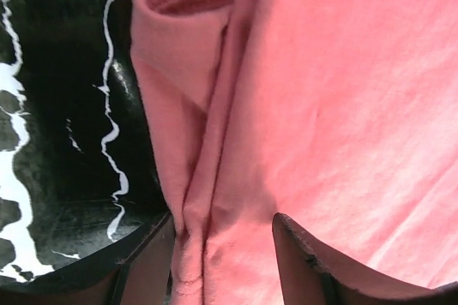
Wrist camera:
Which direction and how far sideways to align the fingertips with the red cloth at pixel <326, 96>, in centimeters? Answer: right: 4.0 centimeters
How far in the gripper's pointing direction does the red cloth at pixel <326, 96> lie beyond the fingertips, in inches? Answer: 0.9 inches
